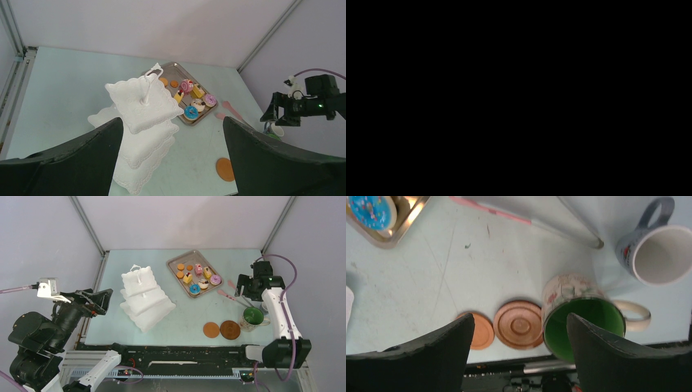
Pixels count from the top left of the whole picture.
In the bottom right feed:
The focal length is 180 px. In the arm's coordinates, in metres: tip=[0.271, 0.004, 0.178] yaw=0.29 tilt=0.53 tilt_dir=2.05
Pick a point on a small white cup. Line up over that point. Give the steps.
Small white cup: at (660, 253)
Going straight down, the gripper lands at: (531, 269)
Offset right in the picture ≈ 0.164 m
Offset up in the picture ≈ 0.038 m
Picture right, in the arm's axes = (cos(yaw), sin(yaw)) = (cos(0.29), sin(0.29)) = (0.958, 0.286)
Picture up, in the arm's axes = (-sin(yaw), cos(yaw)) = (-0.286, 0.958)
Move = offset right * picture right + offset up * picture up = 0.164 * (0.958, 0.286) + 0.038 * (-0.286, 0.958) = (0.146, 0.083) m
Target = tip + move = (0.271, 0.004) + (0.146, 0.083) = (0.417, 0.087) m
Length of the move = sqrt(0.146^2 + 0.083^2) = 0.168 m
Already lined up (within 0.02 m)? 0.168 >= 0.02, so no
